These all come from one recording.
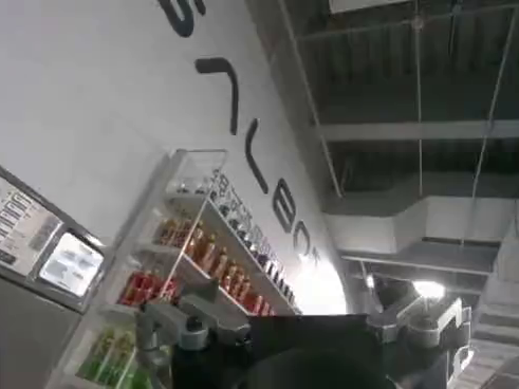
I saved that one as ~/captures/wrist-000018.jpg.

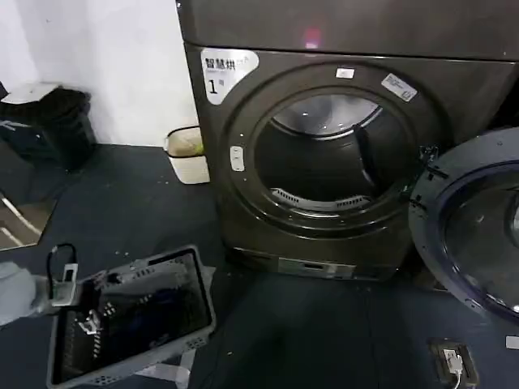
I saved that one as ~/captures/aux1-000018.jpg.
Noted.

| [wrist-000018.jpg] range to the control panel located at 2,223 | 0.54m. |
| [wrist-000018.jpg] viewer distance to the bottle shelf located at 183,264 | 1.81m. |
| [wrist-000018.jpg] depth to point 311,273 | 4.55m. |
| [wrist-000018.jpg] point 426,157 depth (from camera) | 4.47m. |
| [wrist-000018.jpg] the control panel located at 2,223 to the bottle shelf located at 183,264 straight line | 1.31m. |
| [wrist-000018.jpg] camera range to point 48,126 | 1.49m. |
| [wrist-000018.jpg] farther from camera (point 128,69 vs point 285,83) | Point 285,83. |
